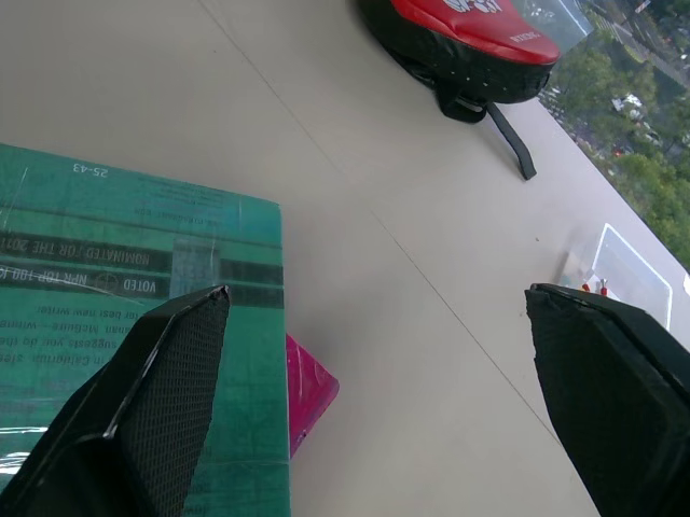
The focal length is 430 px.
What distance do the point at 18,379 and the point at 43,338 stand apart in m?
0.01

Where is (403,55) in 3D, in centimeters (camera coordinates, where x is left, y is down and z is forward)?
(-6.4, -19.9, 41.2)

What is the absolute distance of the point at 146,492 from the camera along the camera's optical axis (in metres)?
0.06

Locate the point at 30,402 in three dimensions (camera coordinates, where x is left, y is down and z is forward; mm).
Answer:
(94, 44, 129)

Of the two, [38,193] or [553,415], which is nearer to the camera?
[553,415]

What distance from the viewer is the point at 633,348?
0.07 metres

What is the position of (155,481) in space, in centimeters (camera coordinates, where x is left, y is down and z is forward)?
(2.8, 3.4, 6.4)

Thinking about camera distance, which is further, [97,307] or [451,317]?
[451,317]

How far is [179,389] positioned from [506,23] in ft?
1.48

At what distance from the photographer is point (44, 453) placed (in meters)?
0.06

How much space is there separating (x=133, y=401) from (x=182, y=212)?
139 millimetres

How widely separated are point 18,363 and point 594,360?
0.16 metres

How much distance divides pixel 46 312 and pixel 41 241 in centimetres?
2.9

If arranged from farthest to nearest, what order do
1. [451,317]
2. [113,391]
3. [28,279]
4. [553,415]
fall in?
[451,317] → [28,279] → [553,415] → [113,391]

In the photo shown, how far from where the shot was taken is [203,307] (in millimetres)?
87

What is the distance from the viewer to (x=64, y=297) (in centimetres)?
14.7

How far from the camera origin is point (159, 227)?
0.583 ft

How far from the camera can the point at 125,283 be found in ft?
0.52

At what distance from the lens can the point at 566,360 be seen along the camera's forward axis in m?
0.08

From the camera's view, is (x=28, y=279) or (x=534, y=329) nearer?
(x=534, y=329)

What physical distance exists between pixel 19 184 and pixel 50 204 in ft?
0.04

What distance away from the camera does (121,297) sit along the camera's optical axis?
15.6 centimetres

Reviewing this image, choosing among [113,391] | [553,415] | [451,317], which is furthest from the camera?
[451,317]
